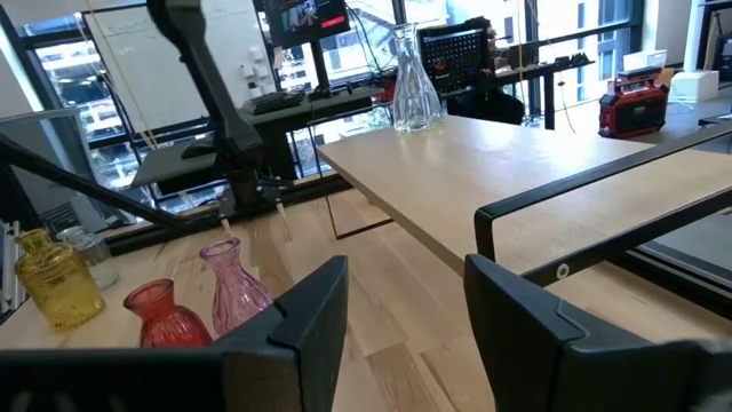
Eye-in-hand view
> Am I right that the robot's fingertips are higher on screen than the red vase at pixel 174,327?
Yes
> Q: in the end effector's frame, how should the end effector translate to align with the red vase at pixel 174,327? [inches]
Left: 7 inches, then down: 5 inches
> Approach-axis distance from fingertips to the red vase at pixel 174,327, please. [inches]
Approx. 6 inches
